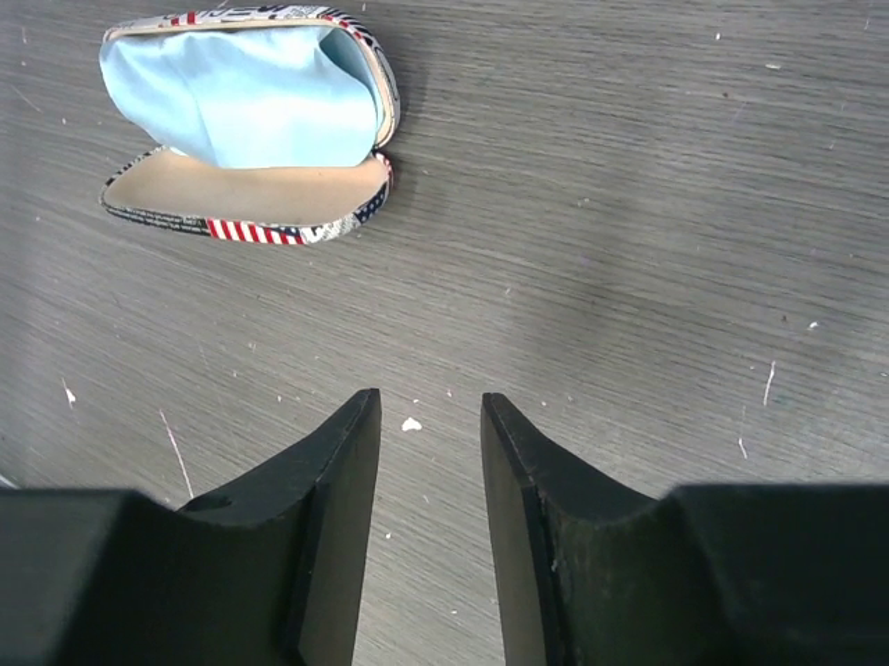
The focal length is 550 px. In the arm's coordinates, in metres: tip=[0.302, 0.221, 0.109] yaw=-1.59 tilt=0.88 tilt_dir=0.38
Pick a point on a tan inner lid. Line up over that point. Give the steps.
Tan inner lid: pixel (174, 183)
Where the gripper would land: (529, 363)
Gap right in the image ≈ -0.170 m
Gap up in the image ≈ 0.086 m
Image right, in the arm's axes = (cos(yaw), sin(yaw)) = (cos(-1.59), sin(-1.59)) = (-0.019, -1.000)
Image up, in the arm's axes = (-sin(yaw), cos(yaw)) = (1.000, -0.019)
Move = gap right × image right + gap up × image up = -0.170 × (-0.019, -1.000) + 0.086 × (1.000, -0.019) = (0.089, 0.168) m
New position = tip + move = (0.302, 0.221) + (0.089, 0.168) = (0.391, 0.389) m
Length of the move = √(0.089² + 0.168²) = 0.190 m
Lined up before moving (within 0.02 m)? 0.190 ≥ 0.02, so no
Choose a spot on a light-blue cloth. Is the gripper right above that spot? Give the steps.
Light-blue cloth: pixel (254, 97)
Where the gripper would land: (529, 363)
Gap right in the image ≈ -0.129 m
Gap up in the image ≈ 0.126 m
Image right, in the arm's axes = (cos(yaw), sin(yaw)) = (cos(-1.59), sin(-1.59)) = (-0.019, -1.000)
Image up, in the arm's axes = (-sin(yaw), cos(yaw)) = (1.000, -0.019)
Move = gap right × image right + gap up × image up = -0.129 × (-0.019, -1.000) + 0.126 × (1.000, -0.019) = (0.128, 0.127) m
New position = tip + move = (0.302, 0.221) + (0.128, 0.127) = (0.430, 0.348) m
Length of the move = √(0.128² + 0.127²) = 0.180 m
Lined up (within 0.02 m)? 0.180 ≥ 0.02, so no
